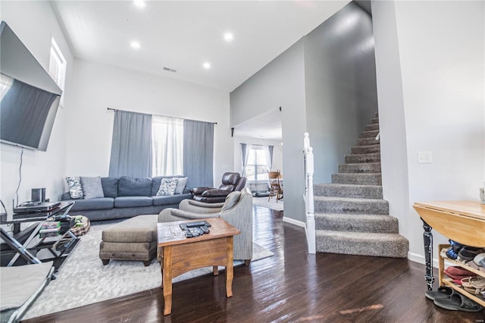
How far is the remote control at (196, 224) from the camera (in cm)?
177.2
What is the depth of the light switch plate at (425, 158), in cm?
218.0
